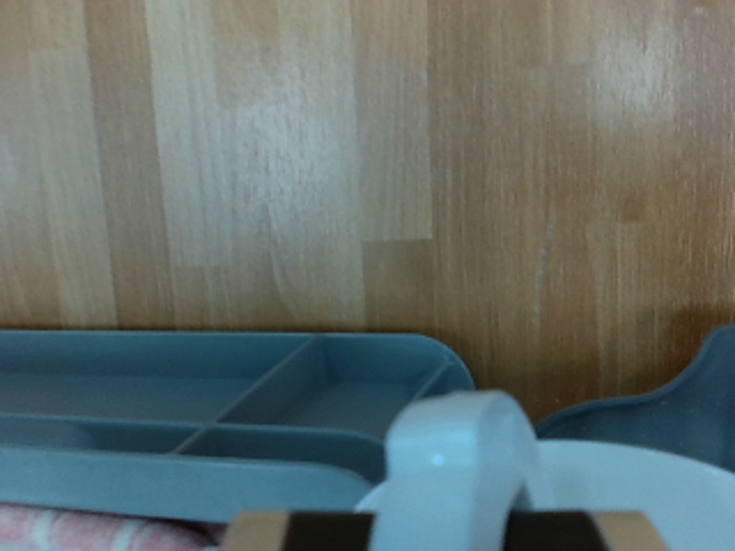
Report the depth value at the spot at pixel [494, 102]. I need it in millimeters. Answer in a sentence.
The range from the camera to the spot at pixel [494, 102] is 245 millimeters.
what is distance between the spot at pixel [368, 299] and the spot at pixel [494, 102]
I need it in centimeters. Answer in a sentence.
The vector from the spot at pixel [368, 299] to the spot at pixel [494, 102] has a length of 8.5 centimeters.
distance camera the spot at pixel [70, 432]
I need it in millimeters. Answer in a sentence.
The spot at pixel [70, 432] has a depth from the camera of 187 millimeters.
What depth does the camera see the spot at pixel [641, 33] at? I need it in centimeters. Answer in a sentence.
From where the picture was taken, the spot at pixel [641, 33] is about 23.1 centimeters away.
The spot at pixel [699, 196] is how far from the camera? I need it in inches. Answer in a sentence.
The estimated depth of the spot at pixel [699, 196] from the camera is 9.2 inches.
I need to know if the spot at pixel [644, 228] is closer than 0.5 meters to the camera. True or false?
true
